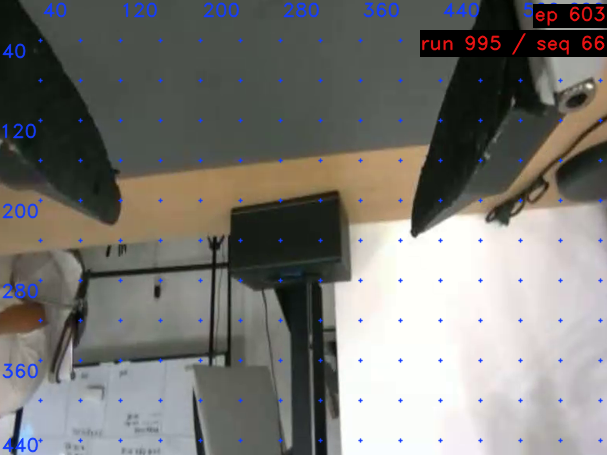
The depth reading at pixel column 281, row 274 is 694 mm.
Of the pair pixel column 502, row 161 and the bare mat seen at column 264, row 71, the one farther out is the bare mat seen at column 264, row 71.
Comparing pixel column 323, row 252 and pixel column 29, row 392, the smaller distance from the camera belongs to pixel column 323, row 252.
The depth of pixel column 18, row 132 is 83 mm.
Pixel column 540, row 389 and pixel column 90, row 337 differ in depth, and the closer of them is pixel column 540, row 389.
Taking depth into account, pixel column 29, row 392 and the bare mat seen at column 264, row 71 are 2083 mm apart.
